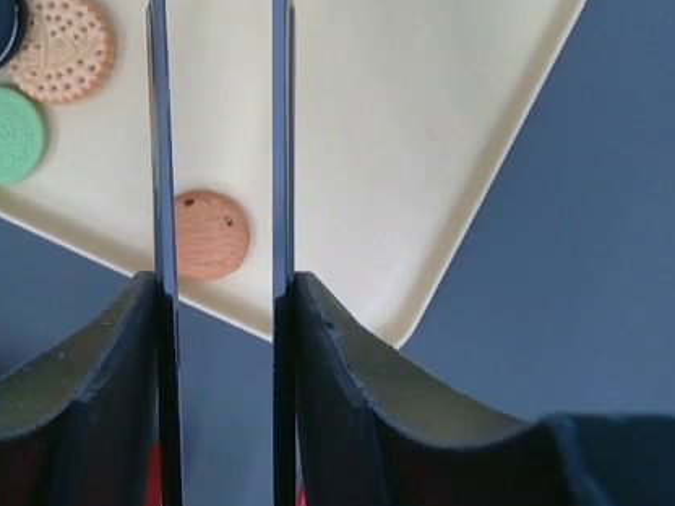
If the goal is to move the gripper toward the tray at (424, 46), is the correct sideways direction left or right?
Right
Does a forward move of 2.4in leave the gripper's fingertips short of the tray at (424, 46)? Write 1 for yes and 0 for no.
1
